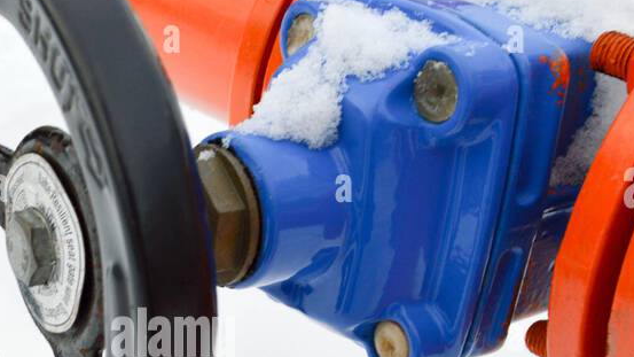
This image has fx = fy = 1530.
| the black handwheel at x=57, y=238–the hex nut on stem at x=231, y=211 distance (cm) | 5 |
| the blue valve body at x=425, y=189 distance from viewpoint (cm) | 43 |
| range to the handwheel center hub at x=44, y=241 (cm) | 41 |
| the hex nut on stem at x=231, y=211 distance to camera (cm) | 42 |
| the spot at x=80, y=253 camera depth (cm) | 40 |
